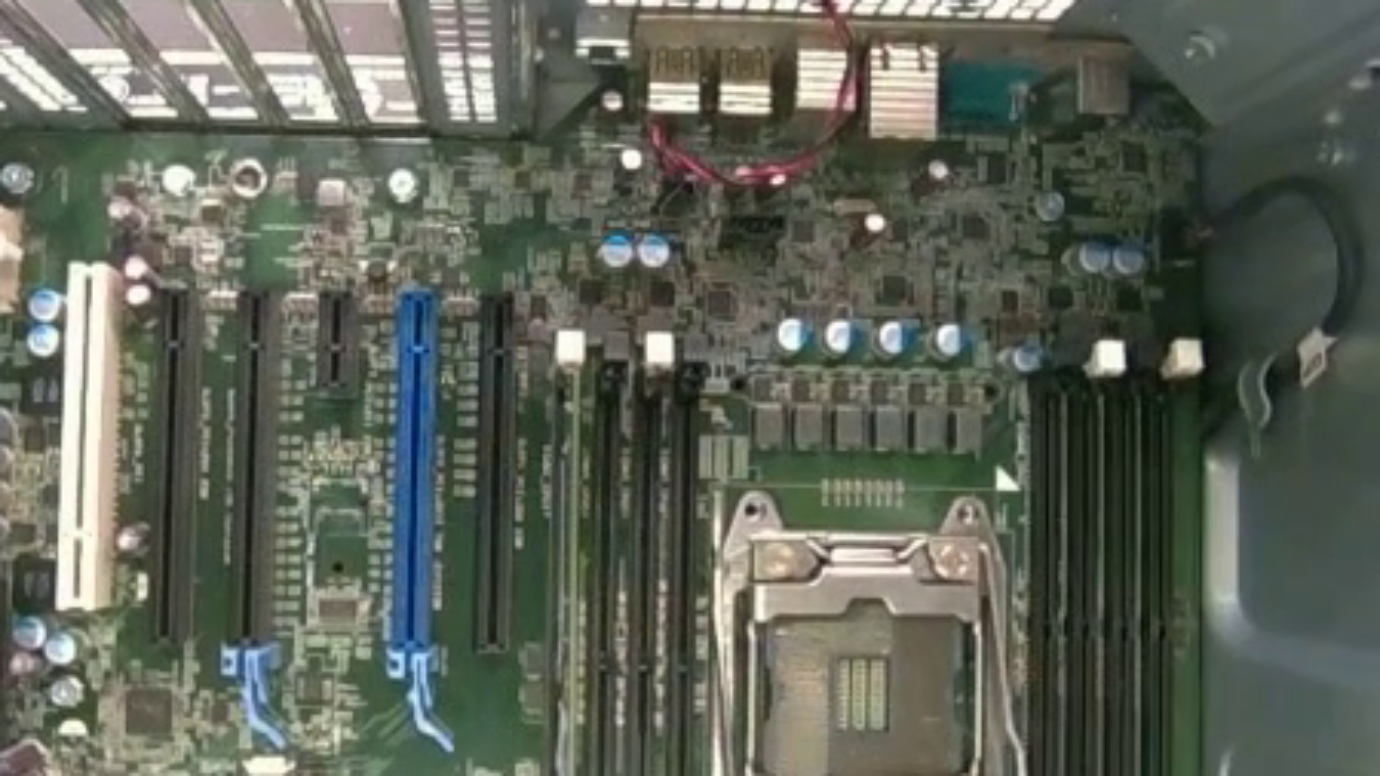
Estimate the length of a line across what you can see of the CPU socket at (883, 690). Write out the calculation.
True size ~ 7.8 cm
Endpoints: (712, 693), (1007, 689)
Size in pixels = sqrt((1007 - 712)**2 + (693 - 689)**2) = 295 px
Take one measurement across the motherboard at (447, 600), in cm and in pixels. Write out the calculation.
True size ~ 30.7 cm
Endpoints: (17, 607), (1198, 588)
Size in pixels = sqrt((1198 - 17)**2 + (607 - 588)**2) = 1181 px
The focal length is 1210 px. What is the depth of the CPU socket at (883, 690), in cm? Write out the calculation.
Distance = focal length * true size / size in pixels = 1210 * 7.8 / 295 = 32.0 cm
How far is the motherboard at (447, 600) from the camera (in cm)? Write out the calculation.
Distance = focal length * true size / size in pixels = 1210 * 30.7 / 1181 = 31.5 cm
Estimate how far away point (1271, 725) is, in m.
0.291
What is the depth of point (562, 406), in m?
0.314
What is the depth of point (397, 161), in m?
0.318
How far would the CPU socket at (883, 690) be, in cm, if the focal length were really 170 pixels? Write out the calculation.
Distance = focal length * true size / size in pixels = 170 * 7.8 / 295 = 4.5 cm
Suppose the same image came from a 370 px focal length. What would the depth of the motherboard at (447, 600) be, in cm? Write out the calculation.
Distance = focal length * true size / size in pixels = 370 * 30.7 / 1181 = 9.6 cm
